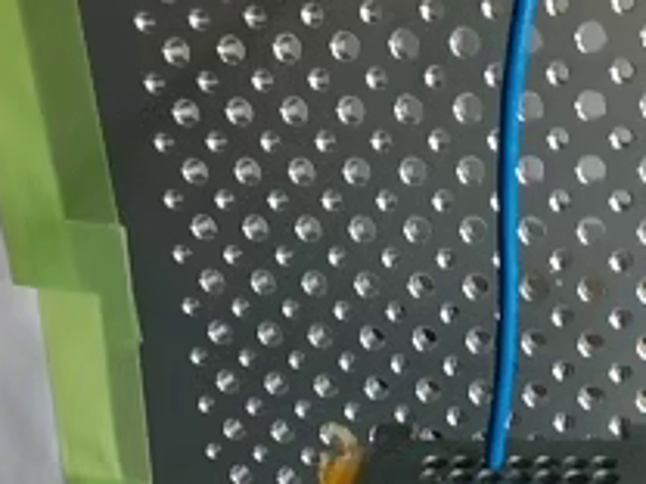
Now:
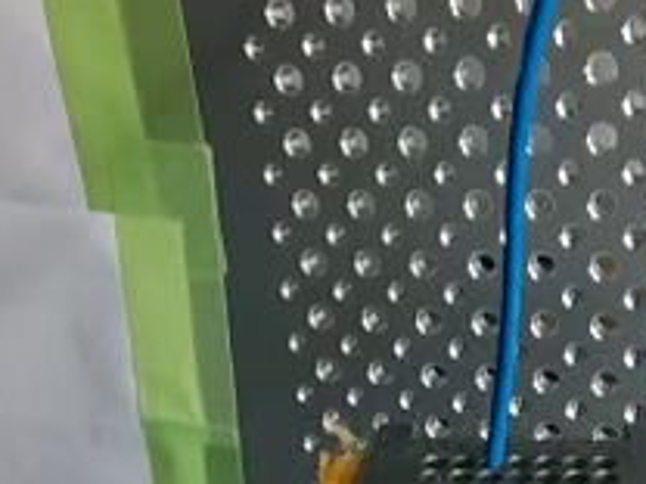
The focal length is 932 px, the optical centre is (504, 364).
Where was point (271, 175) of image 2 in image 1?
[180, 255]
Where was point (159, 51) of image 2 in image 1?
[76, 142]
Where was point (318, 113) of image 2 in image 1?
[223, 200]
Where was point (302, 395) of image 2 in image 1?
[211, 452]
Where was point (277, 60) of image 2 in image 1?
[185, 154]
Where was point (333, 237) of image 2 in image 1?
[238, 310]
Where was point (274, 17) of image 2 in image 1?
[182, 115]
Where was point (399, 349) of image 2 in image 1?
[299, 410]
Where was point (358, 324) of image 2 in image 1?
[262, 387]
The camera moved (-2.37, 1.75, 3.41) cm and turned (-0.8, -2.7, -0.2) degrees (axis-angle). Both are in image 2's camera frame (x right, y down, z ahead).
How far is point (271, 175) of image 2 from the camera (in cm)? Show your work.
Same point in image 1: (180, 255)
Lens distortion: small
Corrected for the turn = (180, 255) rotated by (0.8, 2.7, 0.2) degrees = (228, 242)
Parallax in y = 242 - 175 = 67 px
Pixels from centre = 242 - 364 = -122 px
Depth = (focal length * move down - pixels from centre * move ahead) / parallax = (932 * 1.75 - (-122) * 3.41) / 67 = (1631 - (-416.02)) / 67 = 2047.02 / 67 = 30.6 cm
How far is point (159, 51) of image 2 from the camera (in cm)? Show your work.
Same point in image 1: (76, 142)
Lens distortion: small
Corrected for the turn = (76, 142) rotated by (0.8, 2.7, 0.2) degrees = (128, 131)
Parallax in y = 131 - 51 = 80 px
Pixels from centre = 131 - 364 = -233 px
Depth = (focal length * move down - pixels from centre * move ahead) / parallax = (932 * 1.75 - (-233) * 3.41) / 80 = (1631 - (-794.53)) / 80 = 2425.53 / 80 = 30.3 cm
